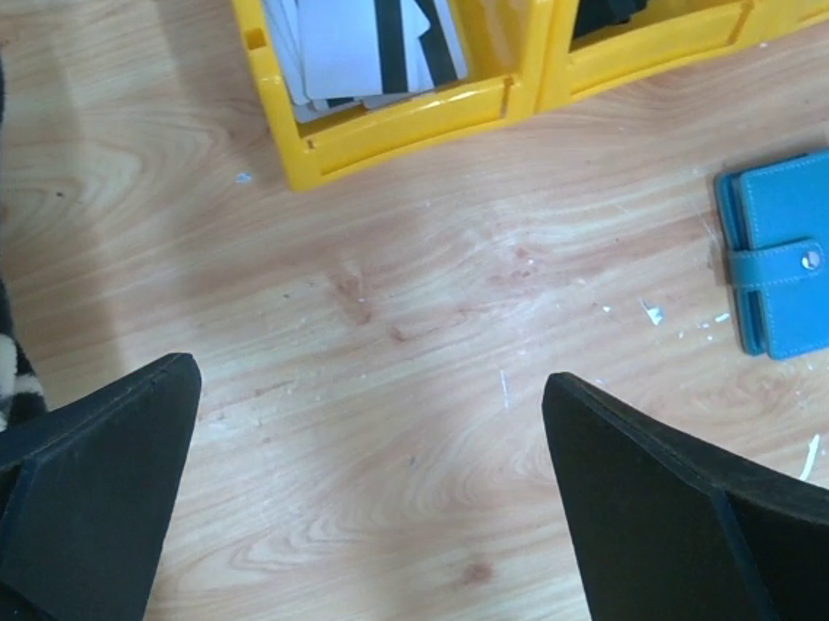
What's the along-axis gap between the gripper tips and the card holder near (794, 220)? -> 16.6 cm.
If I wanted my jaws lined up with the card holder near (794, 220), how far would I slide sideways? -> That's 22.8 cm right.
